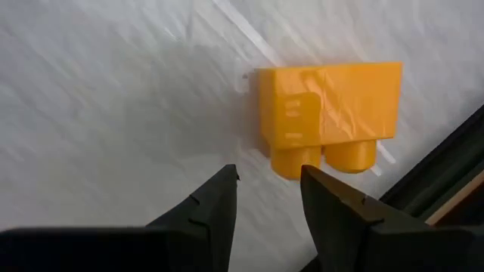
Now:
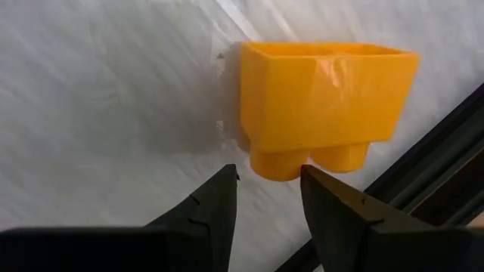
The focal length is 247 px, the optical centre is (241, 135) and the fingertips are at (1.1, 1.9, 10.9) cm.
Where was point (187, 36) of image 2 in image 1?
[219, 62]
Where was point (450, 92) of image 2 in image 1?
[457, 102]
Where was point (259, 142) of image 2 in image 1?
[274, 143]
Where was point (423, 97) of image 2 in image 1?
[431, 110]
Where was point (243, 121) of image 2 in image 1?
[262, 129]
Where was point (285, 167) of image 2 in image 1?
[298, 165]
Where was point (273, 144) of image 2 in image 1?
[283, 141]
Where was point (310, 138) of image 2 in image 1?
[317, 135]
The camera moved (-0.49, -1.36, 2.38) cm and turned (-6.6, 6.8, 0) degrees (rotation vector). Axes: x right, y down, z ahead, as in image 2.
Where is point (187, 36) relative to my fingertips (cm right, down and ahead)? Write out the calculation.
Same point in image 1: (219, 62)
Lens distortion: small
Without the rotation = (219, 62) rotated by (6.6, -6.8, 0) degrees = (187, 28)
Disparity in y = 28 - 36 = -8 px, too small to triangulate
Estimated depth ~ 10.6 cm
Right of the camera = (x - centre x) * depth / focal length = (187 - 241) * 10.6 / 247 = -2.3 cm
Down from the camera = (y - centre y) * depth / focal length = (36 - 135) * 10.6 / 247 = -4.2 cm
Offset = (right, down, depth) - fingertips = (-2.3, -4.2, 10.6) - (1.1, 1.9, 10.9) = (-3.4, -6.1, -0.3) cm
Between the fingers? no
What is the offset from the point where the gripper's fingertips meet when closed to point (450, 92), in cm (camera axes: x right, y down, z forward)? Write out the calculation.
Same point in image 1: (457, 102)
Lens distortion: small
Without the rotation = (457, 102) rotated by (6.6, -6.8, 0) degrees = (414, 77)
Disparity in x = 414 - 450 = -36 px
Pixels from centre = 414 - 241 = 173 px
Depth = (focal length * move right - pixels from centre * move ahead) / disparity = (247 * (-0.49) - 173 * 2.38) / (-36) = (-121.03 - 411.74) / (-36) = -532.77 / (-36) = 14.8 cm
Right of the camera ~ 12.7 cm
Down from the camera ~ -2.6 cm
Offset = (right, down, depth) - fingertips = (12.7, -2.6, 14.8) - (1.1, 1.9, 10.9) = (11.6, -4.5, 3.9) cm
Between the fingers? no
